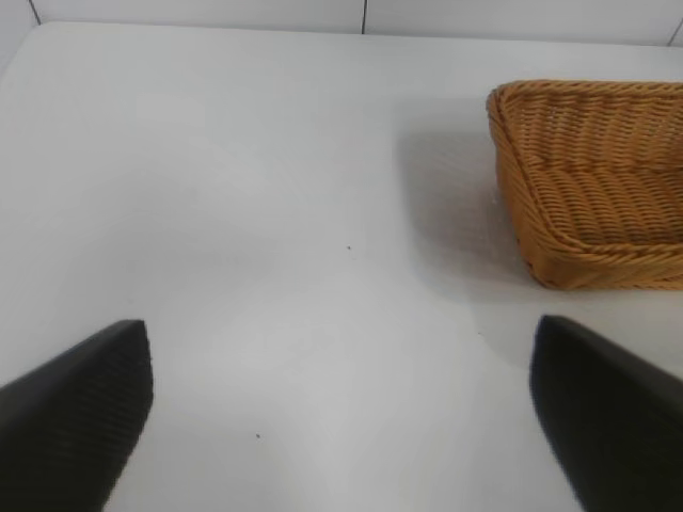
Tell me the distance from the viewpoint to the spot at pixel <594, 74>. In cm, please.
Estimated at 65.9 cm.

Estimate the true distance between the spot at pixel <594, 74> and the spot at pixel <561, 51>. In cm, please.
My estimate is 5.3 cm.

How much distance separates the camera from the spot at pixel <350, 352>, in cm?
Maybe 39.4 cm.

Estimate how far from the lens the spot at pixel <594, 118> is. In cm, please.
The camera is 51.3 cm from the spot at pixel <594, 118>.

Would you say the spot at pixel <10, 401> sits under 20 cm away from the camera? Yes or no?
yes

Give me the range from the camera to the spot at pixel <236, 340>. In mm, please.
About 393 mm from the camera.

